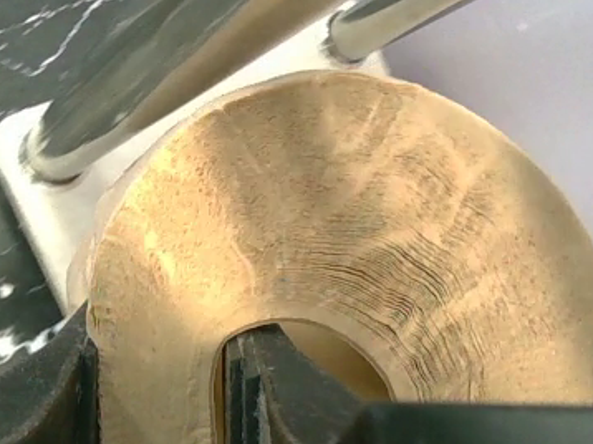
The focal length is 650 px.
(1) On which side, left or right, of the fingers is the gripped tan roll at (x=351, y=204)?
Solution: Right.
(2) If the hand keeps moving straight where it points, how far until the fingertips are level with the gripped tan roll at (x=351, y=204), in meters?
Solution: 0.009 meters.
